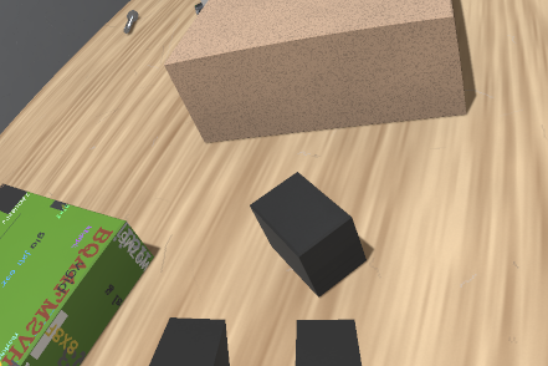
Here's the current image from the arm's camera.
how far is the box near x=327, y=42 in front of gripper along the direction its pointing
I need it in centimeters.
14.0 cm
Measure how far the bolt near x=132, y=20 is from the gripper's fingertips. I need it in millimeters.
433 mm
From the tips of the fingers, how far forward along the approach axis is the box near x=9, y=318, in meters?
0.071 m
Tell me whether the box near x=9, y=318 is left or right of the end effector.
left
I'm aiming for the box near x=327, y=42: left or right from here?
right
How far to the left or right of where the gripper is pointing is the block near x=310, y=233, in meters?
0.011 m right
